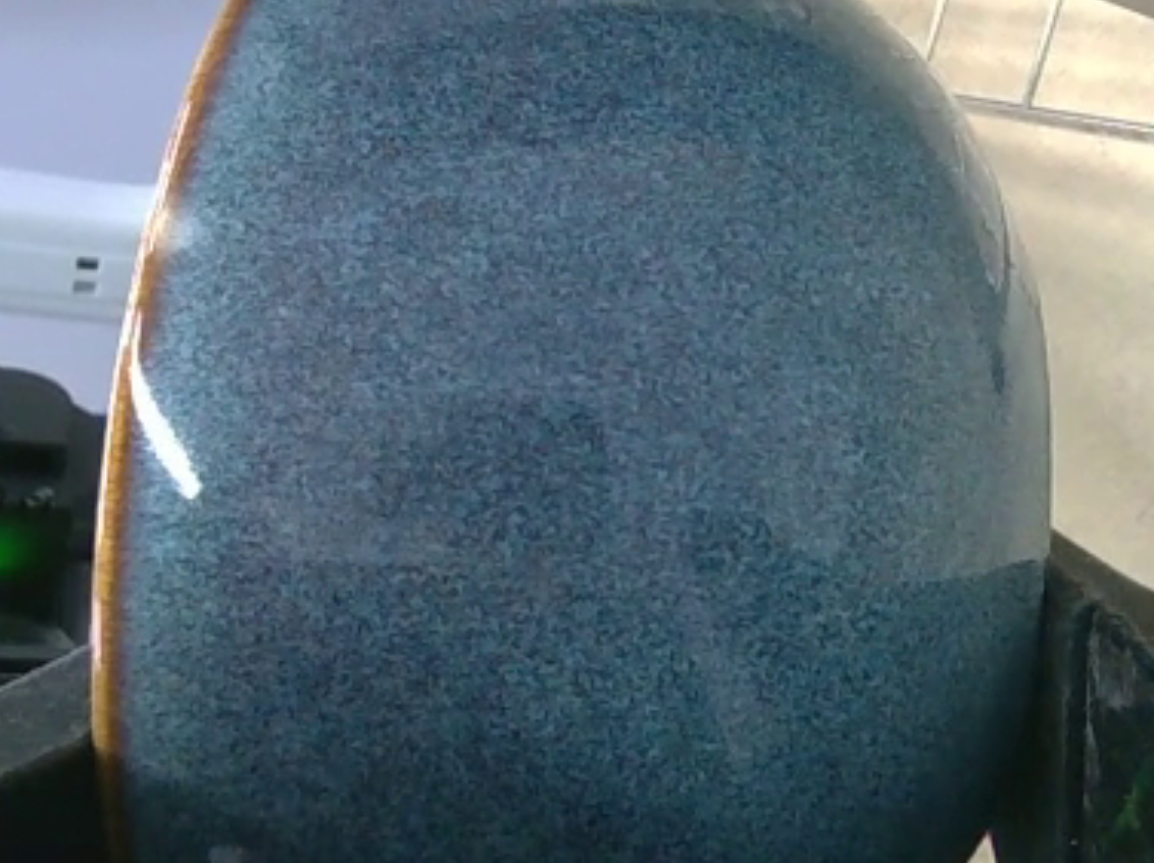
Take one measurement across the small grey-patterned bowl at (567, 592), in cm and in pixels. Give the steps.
True size: about 7.3 cm
Edges: (108, 465), (1047, 485)
Size in pixels = sqrt((1047 - 108)^2 + (485 - 465)^2) = 939 px
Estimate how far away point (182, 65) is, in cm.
76.9
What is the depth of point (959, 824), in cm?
9.6
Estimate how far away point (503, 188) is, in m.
0.082
